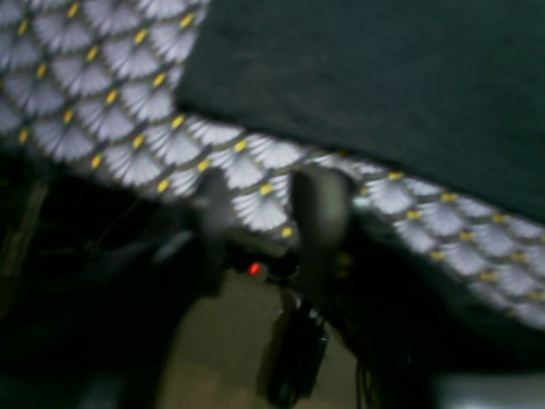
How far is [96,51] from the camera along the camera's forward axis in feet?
0.574

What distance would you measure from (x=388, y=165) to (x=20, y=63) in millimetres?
223

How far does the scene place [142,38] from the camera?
0.585 ft

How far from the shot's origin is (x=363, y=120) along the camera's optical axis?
0.632ft

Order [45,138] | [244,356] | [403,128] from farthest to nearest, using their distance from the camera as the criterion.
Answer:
[244,356] > [403,128] > [45,138]

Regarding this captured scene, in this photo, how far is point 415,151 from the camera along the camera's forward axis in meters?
0.197

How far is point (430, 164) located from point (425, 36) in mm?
82

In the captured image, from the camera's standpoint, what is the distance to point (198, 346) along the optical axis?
3.072 ft

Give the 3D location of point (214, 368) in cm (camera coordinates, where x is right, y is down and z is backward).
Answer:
(-17.9, 50.4, -93.9)

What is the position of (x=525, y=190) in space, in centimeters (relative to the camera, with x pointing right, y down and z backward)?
(17.0, -0.9, -20.7)

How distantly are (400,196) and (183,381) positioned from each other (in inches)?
38.58

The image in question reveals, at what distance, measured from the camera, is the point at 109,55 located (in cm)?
17.6

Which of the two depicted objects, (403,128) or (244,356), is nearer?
(403,128)

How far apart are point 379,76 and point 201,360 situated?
971 millimetres

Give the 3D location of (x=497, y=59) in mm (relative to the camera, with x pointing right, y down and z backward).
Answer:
(148, -96, -205)

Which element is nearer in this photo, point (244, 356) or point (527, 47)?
point (527, 47)

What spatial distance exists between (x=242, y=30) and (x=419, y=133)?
0.127 meters

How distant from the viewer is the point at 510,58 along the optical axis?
0.675ft

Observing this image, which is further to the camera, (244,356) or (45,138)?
(244,356)

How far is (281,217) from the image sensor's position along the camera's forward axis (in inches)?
7.41

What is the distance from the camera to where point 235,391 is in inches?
37.02

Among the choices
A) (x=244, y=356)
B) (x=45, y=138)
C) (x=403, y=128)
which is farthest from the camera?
(x=244, y=356)

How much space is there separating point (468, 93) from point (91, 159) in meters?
0.237
